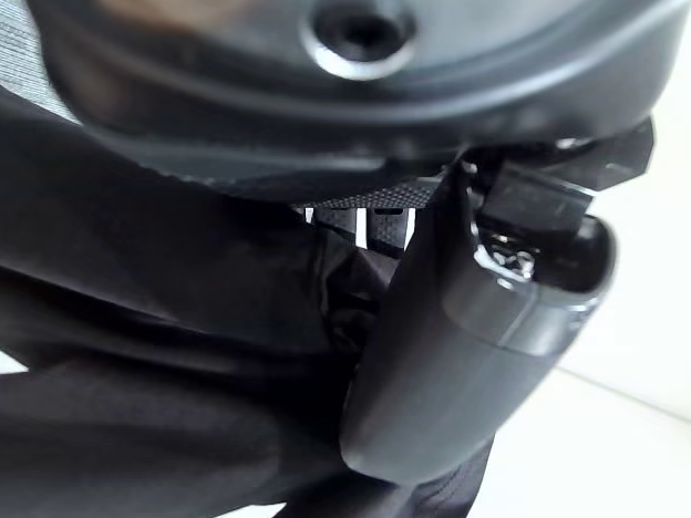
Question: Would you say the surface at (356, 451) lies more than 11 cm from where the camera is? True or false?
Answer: False.

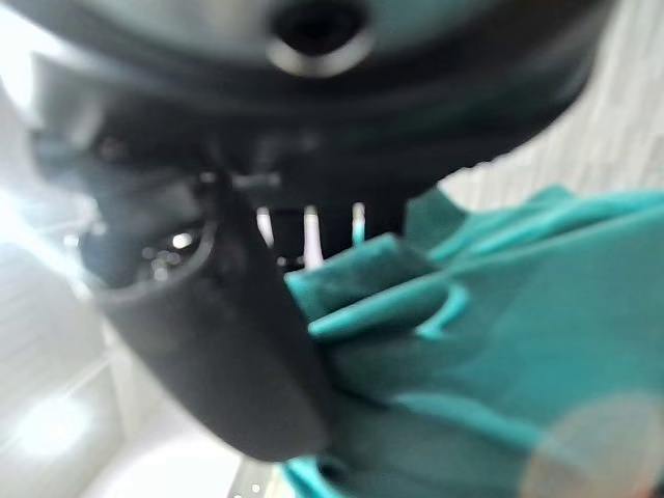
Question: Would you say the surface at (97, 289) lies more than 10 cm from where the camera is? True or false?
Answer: False.

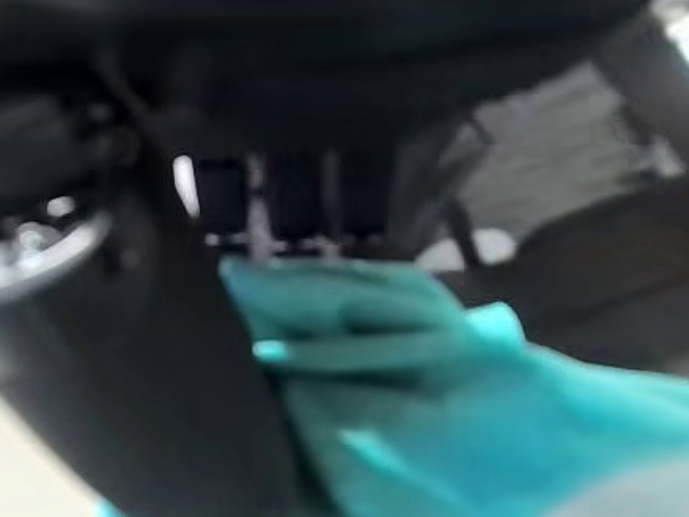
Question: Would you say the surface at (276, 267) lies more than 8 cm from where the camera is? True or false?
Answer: True.

